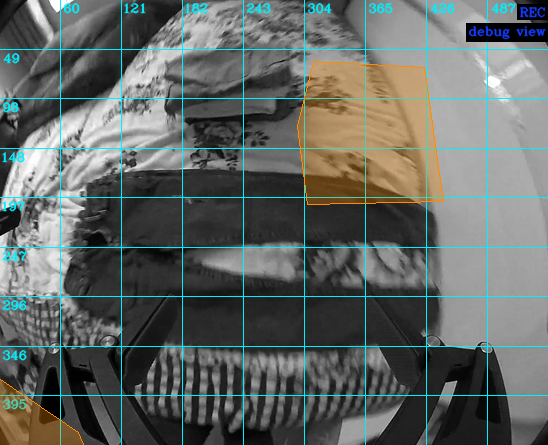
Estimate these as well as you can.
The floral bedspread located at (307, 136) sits 18.0 in from the camera.
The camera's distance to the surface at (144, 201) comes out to 15.7 in.
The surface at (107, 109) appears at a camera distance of 19.3 in.
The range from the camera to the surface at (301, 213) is 16.0 in.
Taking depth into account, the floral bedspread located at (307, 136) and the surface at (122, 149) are 17.7 in apart.
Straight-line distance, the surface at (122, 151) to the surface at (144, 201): 7.2 in.
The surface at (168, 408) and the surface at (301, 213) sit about 18.4 in from each other.
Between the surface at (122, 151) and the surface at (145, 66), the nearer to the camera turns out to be the surface at (122, 151).
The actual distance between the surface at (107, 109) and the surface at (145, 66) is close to 8.0 in.
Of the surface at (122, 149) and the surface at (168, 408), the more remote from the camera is the surface at (122, 149).
